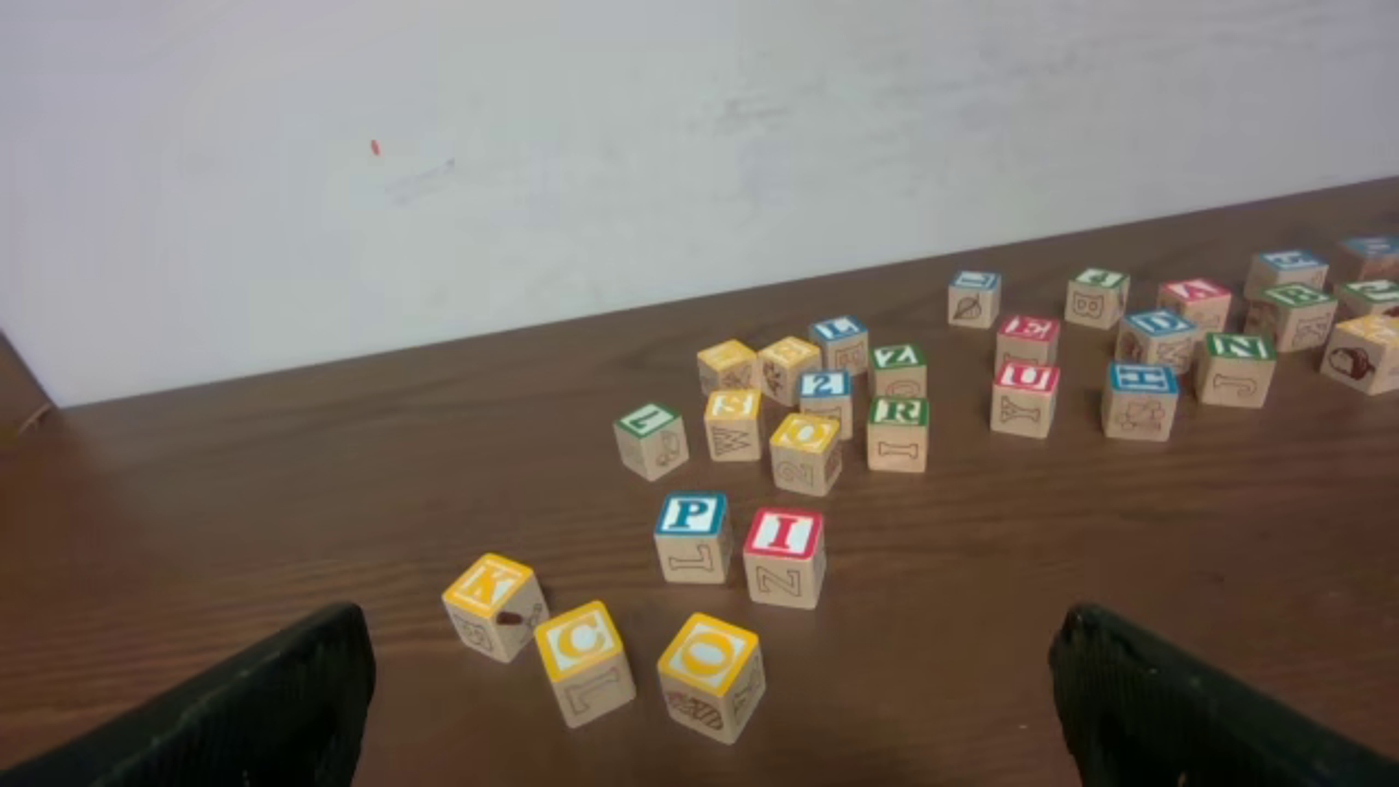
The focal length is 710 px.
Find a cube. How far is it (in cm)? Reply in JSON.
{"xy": [711, 659], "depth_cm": 26.2}
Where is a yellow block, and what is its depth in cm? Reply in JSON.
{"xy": [575, 637], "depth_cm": 27.9}
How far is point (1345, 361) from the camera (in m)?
0.39
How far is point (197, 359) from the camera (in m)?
0.62
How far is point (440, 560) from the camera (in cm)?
37.7
